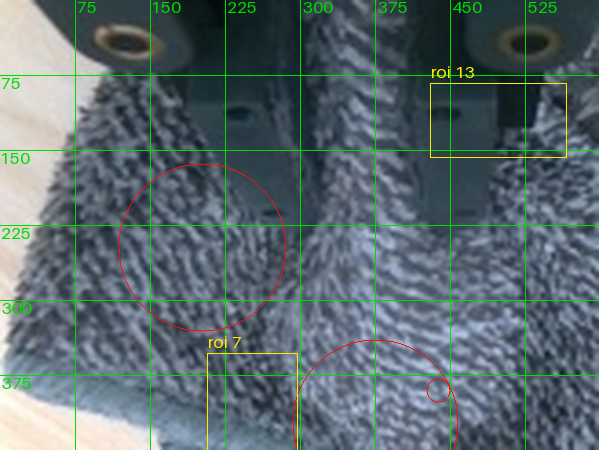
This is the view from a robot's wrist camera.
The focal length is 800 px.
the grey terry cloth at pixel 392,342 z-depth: 9.3 cm.
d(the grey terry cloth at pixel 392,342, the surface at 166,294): 2.7 cm.
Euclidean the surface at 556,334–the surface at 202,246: 4.4 cm.
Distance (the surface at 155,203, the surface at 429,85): 4.2 cm.
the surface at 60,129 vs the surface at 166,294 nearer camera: The surface at 166,294.
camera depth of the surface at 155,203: 9.9 cm.
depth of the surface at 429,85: 7.0 cm.
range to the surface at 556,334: 9.0 cm.
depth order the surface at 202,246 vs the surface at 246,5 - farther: The surface at 202,246.
